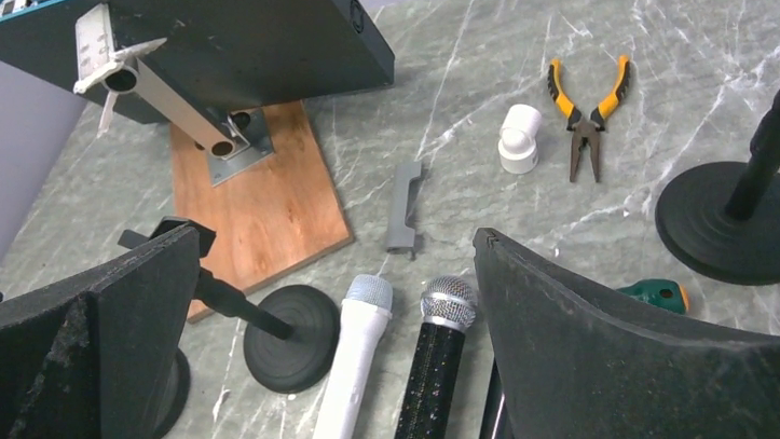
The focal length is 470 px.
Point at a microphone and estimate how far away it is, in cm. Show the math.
Pixel: (449, 298)
Endpoints: (415, 355), (459, 364)
Apparent span = √((459 − 415)² + (364 − 355)²) = 45 px
Real span ≈ 3.7 cm
Depth = focal length × real span ÷ apparent span = 470 × 3.7 ÷ 45 = 38.6 cm
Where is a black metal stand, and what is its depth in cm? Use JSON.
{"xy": [728, 206], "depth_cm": 37.8}
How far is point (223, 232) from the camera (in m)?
0.593
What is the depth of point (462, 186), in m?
0.513
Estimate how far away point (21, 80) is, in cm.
86.9
